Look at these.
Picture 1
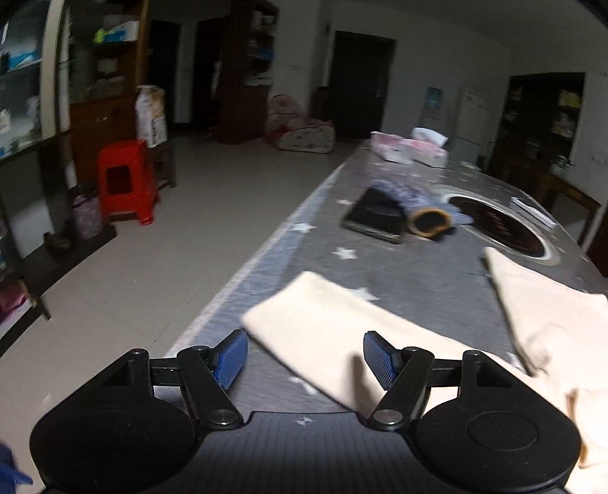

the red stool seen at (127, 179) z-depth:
1.42 metres.
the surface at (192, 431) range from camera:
0.05 metres.
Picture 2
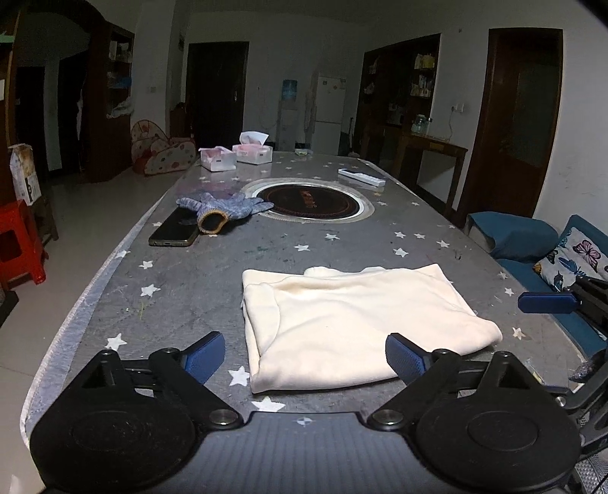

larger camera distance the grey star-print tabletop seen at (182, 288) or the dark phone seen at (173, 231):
The dark phone.
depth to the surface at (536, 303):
0.18 metres.
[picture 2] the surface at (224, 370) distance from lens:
0.24 metres.
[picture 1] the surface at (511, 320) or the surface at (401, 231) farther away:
The surface at (401, 231).
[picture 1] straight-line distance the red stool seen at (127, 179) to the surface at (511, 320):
1.86 metres.
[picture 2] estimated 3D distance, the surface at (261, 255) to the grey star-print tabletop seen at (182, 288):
0.13 metres.
